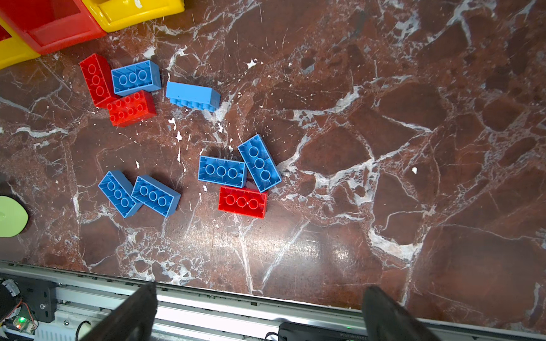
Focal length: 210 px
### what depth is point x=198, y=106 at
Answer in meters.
Roughly 0.273 m.

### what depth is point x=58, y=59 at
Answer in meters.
Roughly 0.320 m.

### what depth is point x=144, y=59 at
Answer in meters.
Roughly 0.303 m.

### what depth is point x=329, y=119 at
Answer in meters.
Roughly 0.279 m.

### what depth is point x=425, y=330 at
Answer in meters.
Roughly 0.068 m.

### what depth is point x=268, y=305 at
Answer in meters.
Roughly 0.311 m.

